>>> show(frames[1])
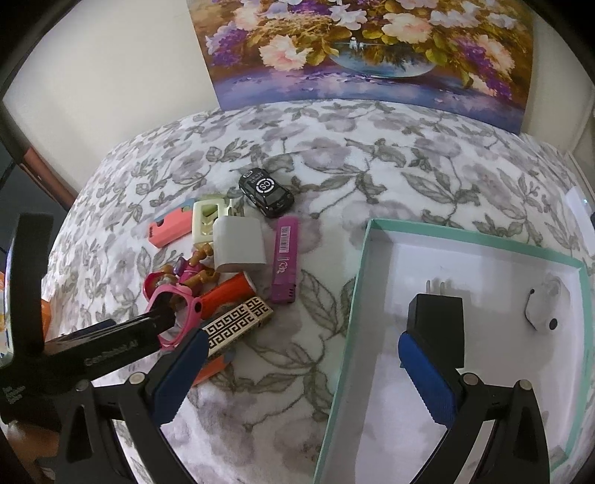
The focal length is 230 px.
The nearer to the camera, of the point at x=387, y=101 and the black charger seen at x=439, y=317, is the black charger seen at x=439, y=317.
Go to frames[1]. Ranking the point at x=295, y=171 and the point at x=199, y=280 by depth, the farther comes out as the point at x=295, y=171.
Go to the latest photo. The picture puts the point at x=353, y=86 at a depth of 29 centimetres.
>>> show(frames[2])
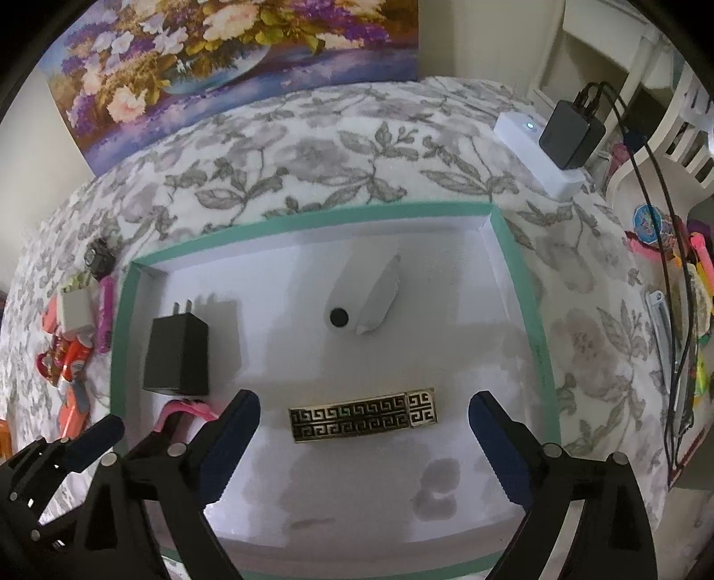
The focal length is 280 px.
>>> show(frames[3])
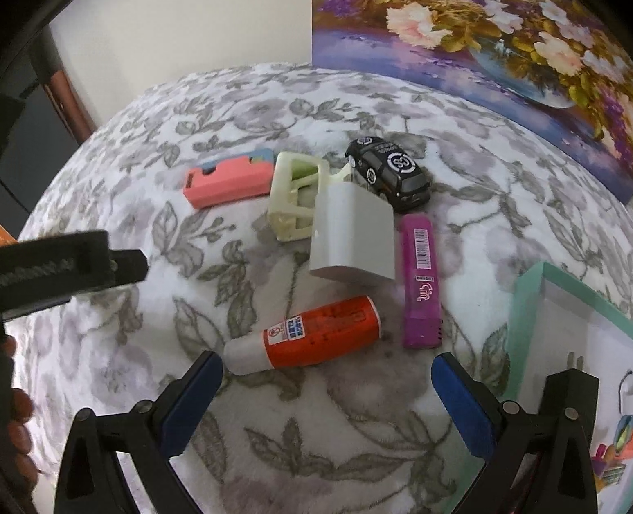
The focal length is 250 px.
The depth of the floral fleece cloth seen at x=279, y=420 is 10 centimetres.
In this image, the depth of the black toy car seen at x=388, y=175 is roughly 15 centimetres.
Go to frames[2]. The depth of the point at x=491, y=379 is 16 centimetres.
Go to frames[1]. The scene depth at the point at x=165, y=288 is 16 centimetres.
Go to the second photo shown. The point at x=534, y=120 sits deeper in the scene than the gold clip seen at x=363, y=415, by 12 centimetres.
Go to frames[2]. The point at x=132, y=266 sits 17 centimetres from the camera.
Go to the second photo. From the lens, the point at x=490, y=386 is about 15 centimetres away.
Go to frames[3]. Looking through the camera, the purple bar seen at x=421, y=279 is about 12 centimetres away.
